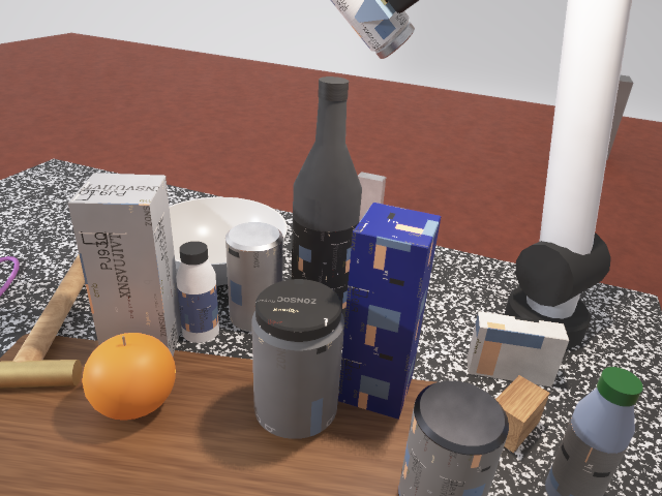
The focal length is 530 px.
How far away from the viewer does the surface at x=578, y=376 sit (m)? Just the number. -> 0.609
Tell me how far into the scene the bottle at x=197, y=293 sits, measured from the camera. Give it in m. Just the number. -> 0.592
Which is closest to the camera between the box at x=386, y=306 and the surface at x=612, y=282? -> box at x=386, y=306
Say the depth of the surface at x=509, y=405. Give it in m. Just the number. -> 0.507
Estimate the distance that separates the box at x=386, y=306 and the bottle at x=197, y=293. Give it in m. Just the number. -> 0.230
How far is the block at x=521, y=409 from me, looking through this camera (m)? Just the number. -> 0.503
